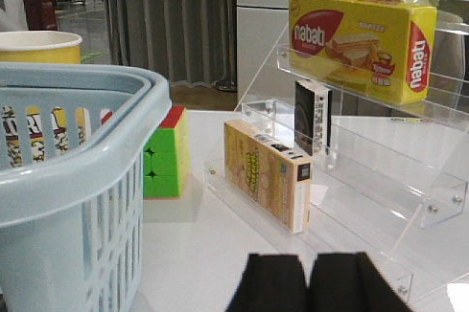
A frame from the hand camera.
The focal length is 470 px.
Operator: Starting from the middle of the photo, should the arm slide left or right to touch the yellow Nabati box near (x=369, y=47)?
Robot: right
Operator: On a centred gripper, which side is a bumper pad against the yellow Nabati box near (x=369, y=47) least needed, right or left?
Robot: left
